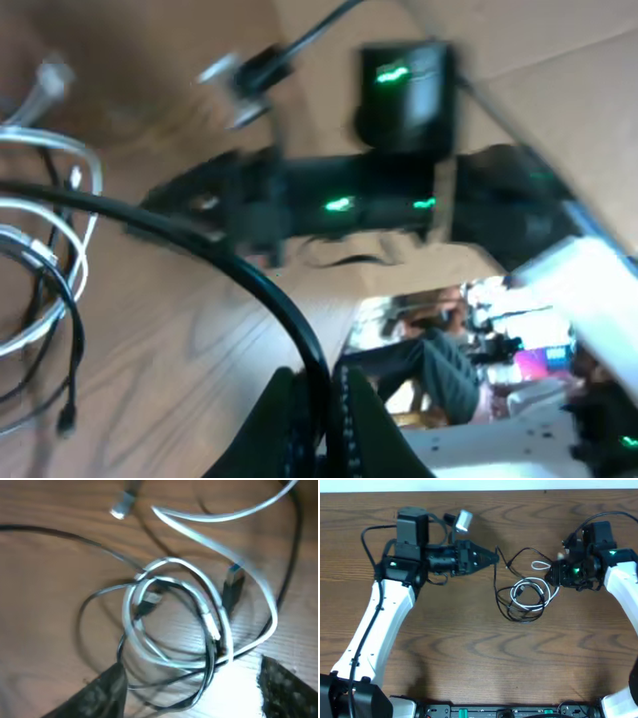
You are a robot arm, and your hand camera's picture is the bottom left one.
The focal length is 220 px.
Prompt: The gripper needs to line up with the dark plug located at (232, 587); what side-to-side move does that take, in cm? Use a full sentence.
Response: The sideways correction needed to align the end effector with the dark plug located at (232, 587) is 3.8 centimeters to the right.

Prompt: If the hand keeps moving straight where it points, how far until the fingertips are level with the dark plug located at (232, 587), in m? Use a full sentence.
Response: In the gripper's forward direction, the gap from the tips to the dark plug located at (232, 587) measures 0.112 meters.

